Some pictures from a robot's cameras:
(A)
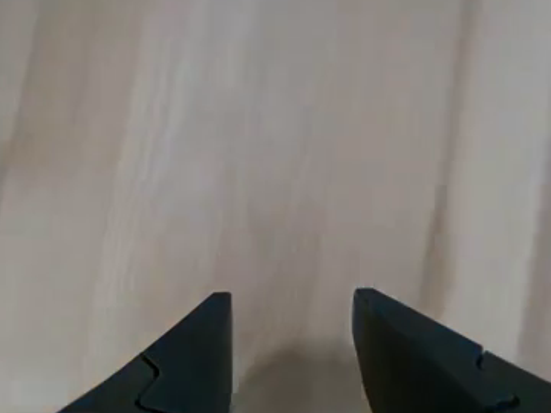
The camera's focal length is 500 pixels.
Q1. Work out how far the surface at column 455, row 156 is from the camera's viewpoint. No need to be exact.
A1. 23 centimeters

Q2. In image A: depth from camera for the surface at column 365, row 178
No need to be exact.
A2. 23 centimeters

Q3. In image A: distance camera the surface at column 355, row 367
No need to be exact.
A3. 22 centimeters

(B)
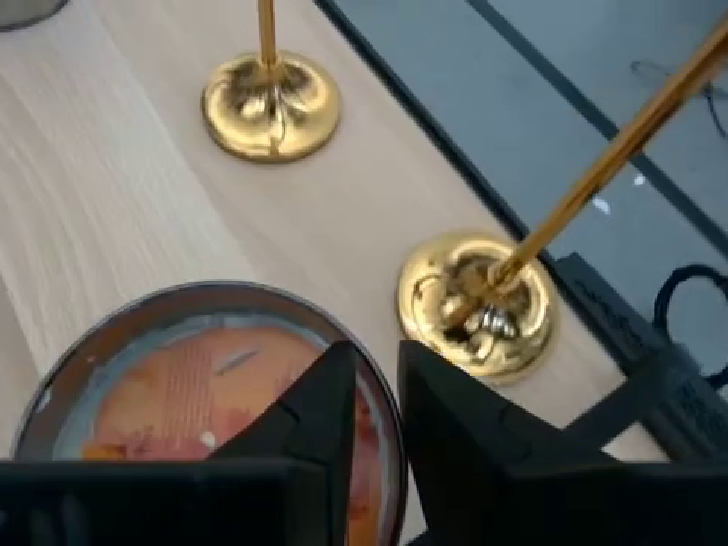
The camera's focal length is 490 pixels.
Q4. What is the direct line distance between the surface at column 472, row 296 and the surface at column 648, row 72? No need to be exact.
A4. 196 centimeters

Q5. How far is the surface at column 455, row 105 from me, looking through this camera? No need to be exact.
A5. 159 centimeters

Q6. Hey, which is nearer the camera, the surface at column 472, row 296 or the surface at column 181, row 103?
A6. the surface at column 472, row 296

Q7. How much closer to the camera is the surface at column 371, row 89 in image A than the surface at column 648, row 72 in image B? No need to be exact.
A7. 153 centimeters

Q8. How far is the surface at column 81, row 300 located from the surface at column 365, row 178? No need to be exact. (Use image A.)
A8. 14 centimeters

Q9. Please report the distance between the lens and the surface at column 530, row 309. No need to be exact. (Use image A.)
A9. 23 centimeters

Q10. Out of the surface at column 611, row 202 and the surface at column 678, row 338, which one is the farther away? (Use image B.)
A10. the surface at column 611, row 202

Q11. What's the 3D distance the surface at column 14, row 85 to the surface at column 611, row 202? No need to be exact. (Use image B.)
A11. 155 centimeters

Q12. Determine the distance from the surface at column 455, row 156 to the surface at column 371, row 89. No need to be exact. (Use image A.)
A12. 5 centimeters

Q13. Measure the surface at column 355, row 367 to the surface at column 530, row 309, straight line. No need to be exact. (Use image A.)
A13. 9 centimeters

